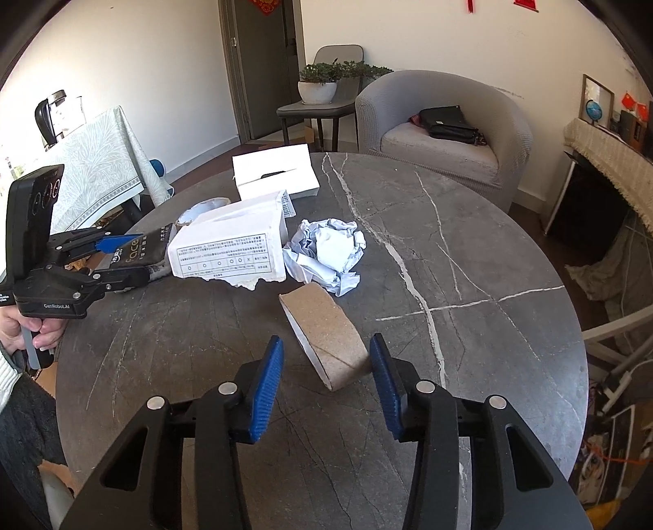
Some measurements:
Please compute the straight-line distance between the spot at pixel (x=277, y=272) and the spot at pixel (x=470, y=320). I need it in m. Reply in plain English.
=> Straight-line distance, the spot at pixel (x=277, y=272) to the spot at pixel (x=470, y=320): 0.124 m.
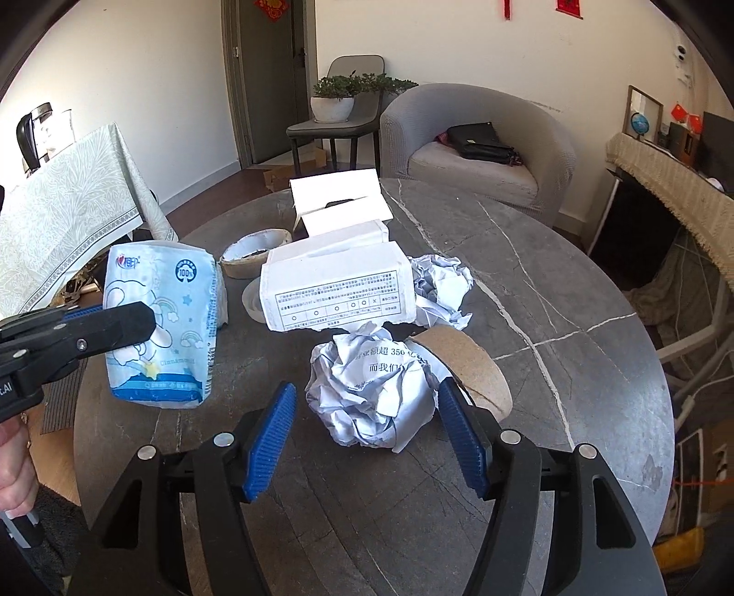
Please compute the straight-line distance between the spot at pixel (x=232, y=460) and the spot at pixel (x=565, y=207). I need it in m. Reply in plain English.
=> Straight-line distance, the spot at pixel (x=232, y=460) to the spot at pixel (x=565, y=207): 1.747 m.
